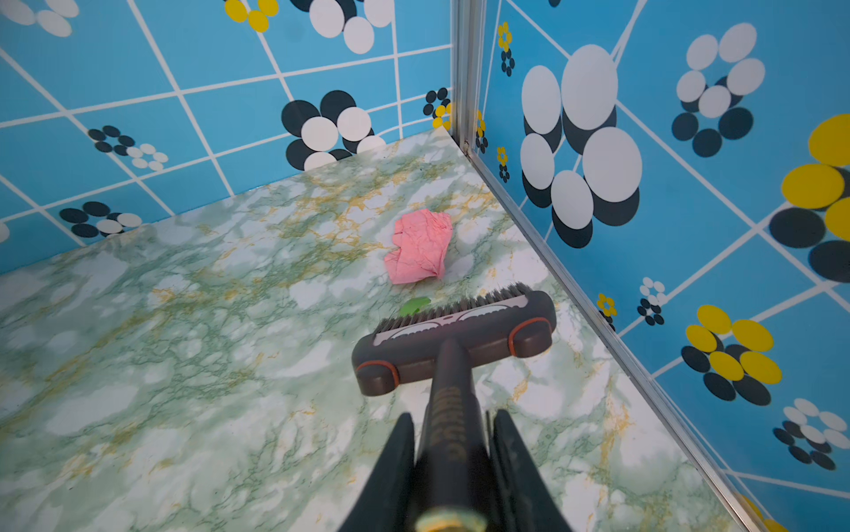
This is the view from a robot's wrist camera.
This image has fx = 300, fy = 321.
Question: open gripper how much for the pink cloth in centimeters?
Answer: 7.5 cm.

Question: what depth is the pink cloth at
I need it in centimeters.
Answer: 40.6 cm.

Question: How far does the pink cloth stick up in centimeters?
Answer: 3.4 cm.

